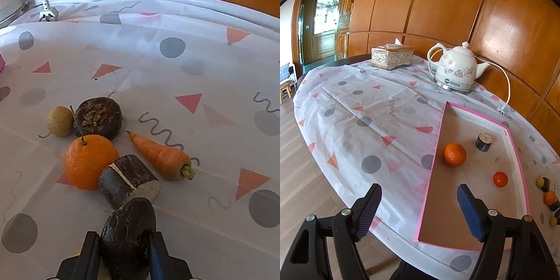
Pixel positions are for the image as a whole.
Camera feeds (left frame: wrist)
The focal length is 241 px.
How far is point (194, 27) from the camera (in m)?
0.232
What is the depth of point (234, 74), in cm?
22.2
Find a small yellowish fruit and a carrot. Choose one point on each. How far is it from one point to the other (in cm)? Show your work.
Small yellowish fruit: at (60, 121), depth: about 19.9 cm
Carrot: at (160, 156), depth: about 17.1 cm
Difference in the image plane: about 8.7 cm
Depth difference = 19.9 - 17.1 = 2.8 cm
Straight-line distance = sqrt(difference in the image plane^2 + depth difference^2) = sqrt(8.7^2 + 2.8^2) = 9.1 cm
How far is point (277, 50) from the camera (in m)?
0.197
